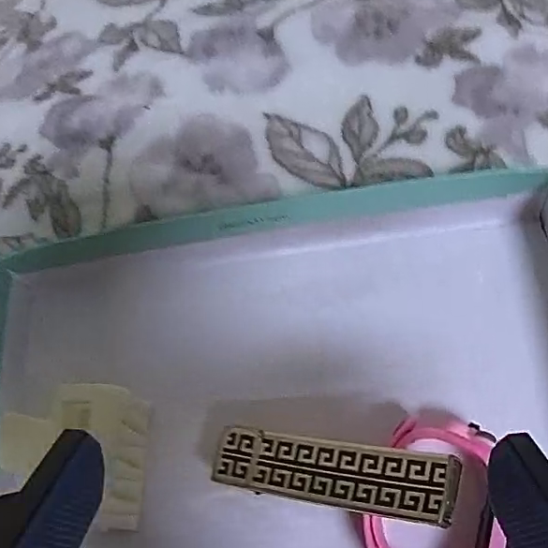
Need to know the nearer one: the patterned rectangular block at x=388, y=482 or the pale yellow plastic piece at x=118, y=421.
The patterned rectangular block
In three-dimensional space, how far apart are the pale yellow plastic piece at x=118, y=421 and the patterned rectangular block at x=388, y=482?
0.09 metres
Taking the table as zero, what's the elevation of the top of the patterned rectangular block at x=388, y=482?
0.04 metres
